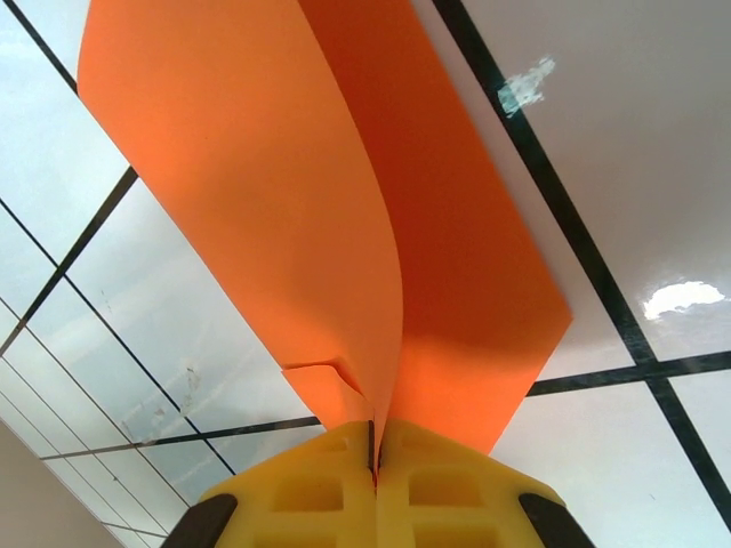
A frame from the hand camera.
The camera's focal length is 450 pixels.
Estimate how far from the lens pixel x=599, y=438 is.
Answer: Approximately 10.2 centimeters.
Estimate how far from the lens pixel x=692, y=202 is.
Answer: Approximately 6.9 centimeters.
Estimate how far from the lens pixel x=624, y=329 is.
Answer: Approximately 8.6 centimeters.
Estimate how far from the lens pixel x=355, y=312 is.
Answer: Approximately 11.4 centimeters.
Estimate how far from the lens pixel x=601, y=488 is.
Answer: Approximately 11.0 centimeters.
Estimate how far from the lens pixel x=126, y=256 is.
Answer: Approximately 16.4 centimeters.
